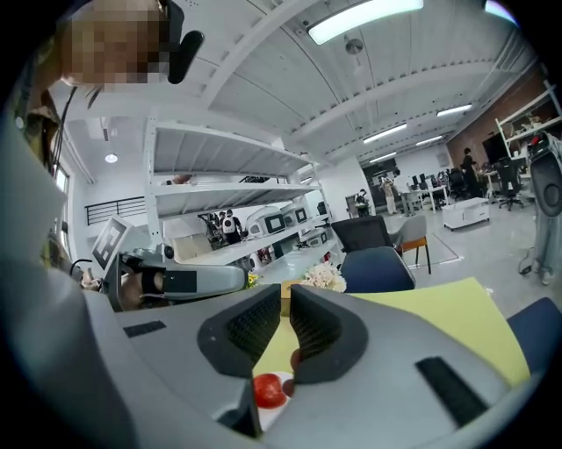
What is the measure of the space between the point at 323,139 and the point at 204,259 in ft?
12.739

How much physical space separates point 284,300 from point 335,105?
307.6 cm

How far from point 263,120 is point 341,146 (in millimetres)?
2976

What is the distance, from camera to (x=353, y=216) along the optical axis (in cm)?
487.4

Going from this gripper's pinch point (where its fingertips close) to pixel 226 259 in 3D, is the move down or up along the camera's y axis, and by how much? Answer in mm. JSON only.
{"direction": "down", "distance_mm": 167}

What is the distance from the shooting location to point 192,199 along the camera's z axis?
2.586 ft

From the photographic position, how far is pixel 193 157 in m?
0.959

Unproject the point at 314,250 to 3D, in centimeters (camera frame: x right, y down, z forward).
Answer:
(39.4, 40.3, 168.5)

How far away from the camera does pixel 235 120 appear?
1.598m

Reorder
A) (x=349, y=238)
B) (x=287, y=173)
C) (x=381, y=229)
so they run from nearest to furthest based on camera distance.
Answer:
(x=381, y=229) < (x=349, y=238) < (x=287, y=173)

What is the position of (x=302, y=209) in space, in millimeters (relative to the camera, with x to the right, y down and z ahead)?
(216, -128, 1594)

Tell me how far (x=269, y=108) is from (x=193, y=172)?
163.1 cm

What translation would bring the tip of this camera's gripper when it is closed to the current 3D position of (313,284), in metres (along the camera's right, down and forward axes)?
(0.091, 0.140, 0.259)

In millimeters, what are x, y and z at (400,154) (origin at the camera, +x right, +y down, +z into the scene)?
(4338, -2428, 3709)

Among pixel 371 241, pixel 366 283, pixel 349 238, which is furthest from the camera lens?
pixel 349 238

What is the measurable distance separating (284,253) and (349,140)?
388.3 cm

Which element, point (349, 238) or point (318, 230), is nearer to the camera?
point (349, 238)

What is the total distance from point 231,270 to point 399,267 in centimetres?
79.9

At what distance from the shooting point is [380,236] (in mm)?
916

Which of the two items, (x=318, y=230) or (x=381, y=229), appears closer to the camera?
(x=381, y=229)

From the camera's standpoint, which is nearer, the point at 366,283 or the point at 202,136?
the point at 366,283

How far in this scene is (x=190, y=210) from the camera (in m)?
1.064

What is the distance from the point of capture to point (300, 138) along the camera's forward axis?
8.685ft

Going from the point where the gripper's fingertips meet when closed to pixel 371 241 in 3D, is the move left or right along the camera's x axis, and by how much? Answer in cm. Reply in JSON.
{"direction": "right", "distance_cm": 73.8}

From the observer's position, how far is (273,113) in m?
1.945

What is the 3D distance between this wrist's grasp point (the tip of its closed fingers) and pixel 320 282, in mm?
315

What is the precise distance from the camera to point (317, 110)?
2082 mm
